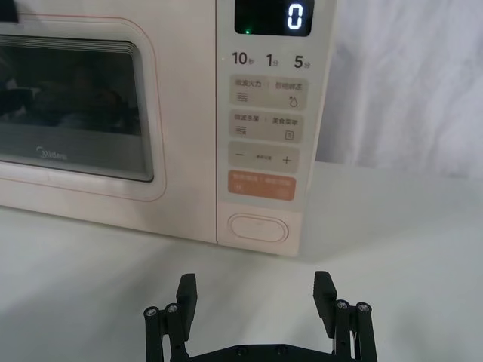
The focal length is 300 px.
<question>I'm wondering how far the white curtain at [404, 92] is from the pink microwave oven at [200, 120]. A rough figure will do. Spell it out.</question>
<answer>four hundred forty-one millimetres</answer>
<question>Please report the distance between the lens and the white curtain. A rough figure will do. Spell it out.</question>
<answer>five hundred twenty-three millimetres</answer>
